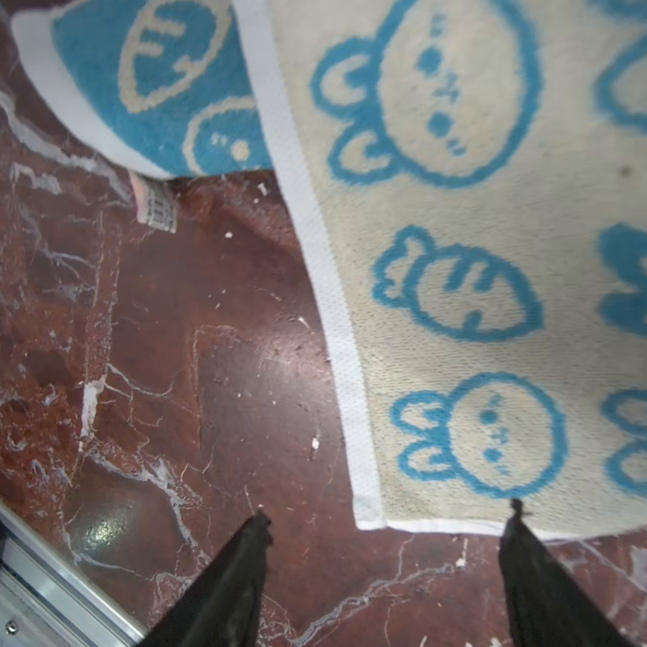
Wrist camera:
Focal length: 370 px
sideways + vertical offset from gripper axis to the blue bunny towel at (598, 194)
right 2.4 in; up 2.9 in

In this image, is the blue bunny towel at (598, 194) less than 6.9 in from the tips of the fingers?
yes

